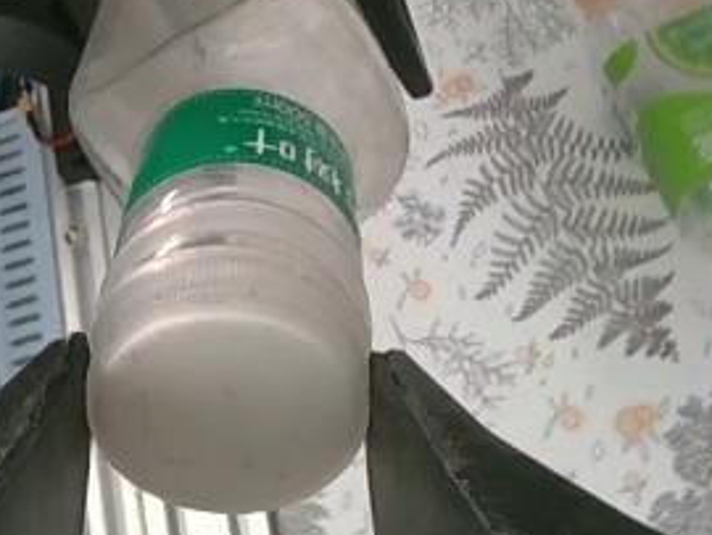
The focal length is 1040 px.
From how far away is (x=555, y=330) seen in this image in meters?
0.483

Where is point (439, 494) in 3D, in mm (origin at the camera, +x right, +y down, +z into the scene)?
(7, 21, 97)

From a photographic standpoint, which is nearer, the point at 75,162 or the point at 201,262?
the point at 201,262

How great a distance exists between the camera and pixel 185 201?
0.153 m

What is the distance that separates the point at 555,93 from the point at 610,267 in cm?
9.2

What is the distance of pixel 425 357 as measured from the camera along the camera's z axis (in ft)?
1.610

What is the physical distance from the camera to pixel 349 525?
474 mm

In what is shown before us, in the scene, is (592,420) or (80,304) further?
(80,304)

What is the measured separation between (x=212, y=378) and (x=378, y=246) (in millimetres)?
377

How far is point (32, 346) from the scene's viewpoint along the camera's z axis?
1.739 feet

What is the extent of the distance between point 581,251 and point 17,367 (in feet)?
0.946

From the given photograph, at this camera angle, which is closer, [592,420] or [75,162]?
[592,420]

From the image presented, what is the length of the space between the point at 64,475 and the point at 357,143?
3.97 inches

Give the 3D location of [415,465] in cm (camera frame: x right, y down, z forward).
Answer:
(0.6, 2.1, 11.0)

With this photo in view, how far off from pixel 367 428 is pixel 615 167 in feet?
1.245

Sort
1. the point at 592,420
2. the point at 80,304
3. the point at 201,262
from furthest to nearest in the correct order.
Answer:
1. the point at 80,304
2. the point at 592,420
3. the point at 201,262

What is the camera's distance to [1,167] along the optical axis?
56.8cm

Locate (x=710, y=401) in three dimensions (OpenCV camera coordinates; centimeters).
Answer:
(15.0, 5.7, 46.2)

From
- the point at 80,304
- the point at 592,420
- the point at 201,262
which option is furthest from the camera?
the point at 80,304

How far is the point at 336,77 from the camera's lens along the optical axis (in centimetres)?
19.8

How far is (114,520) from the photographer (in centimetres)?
49.4

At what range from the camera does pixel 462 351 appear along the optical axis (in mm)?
488

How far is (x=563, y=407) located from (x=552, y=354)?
0.024 m
